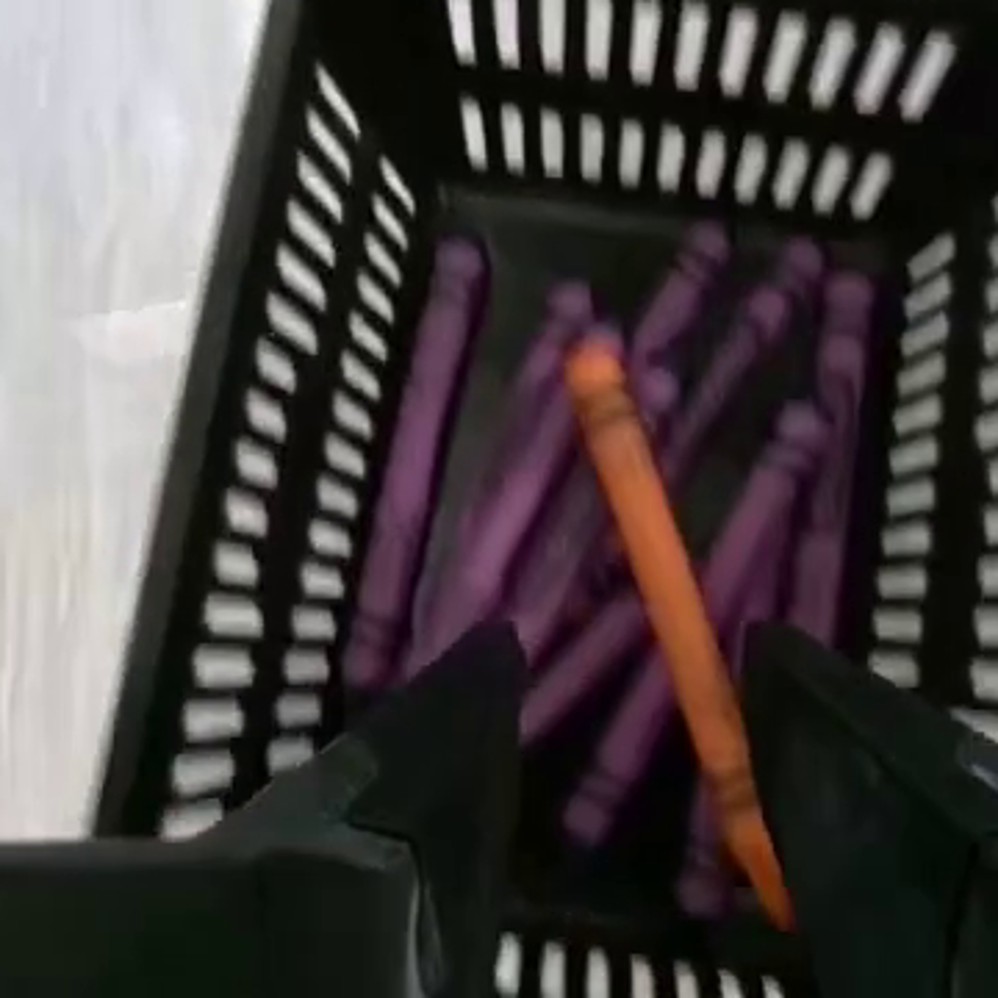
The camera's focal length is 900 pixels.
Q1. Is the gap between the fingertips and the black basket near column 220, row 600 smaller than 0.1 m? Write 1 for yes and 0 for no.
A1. 1

